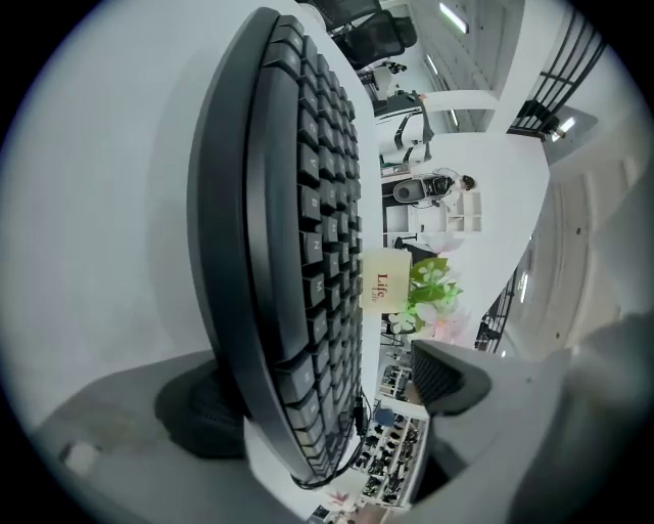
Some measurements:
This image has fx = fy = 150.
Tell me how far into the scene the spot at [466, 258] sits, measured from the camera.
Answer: The spot at [466, 258] sits about 214.1 cm away.
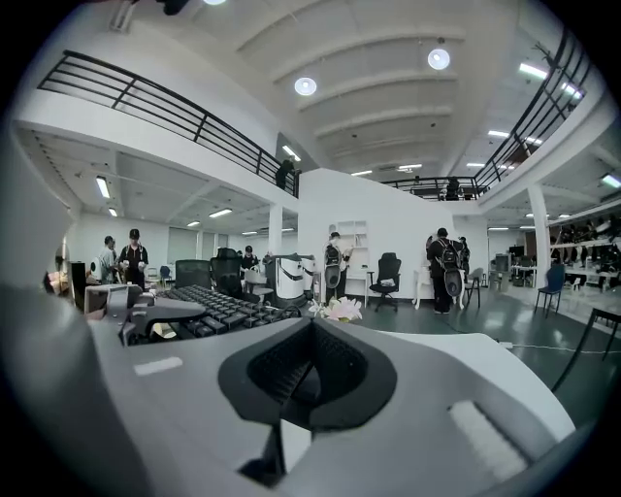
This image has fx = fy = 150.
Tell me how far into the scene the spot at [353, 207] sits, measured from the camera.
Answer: The spot at [353, 207] sits about 325.5 cm away.
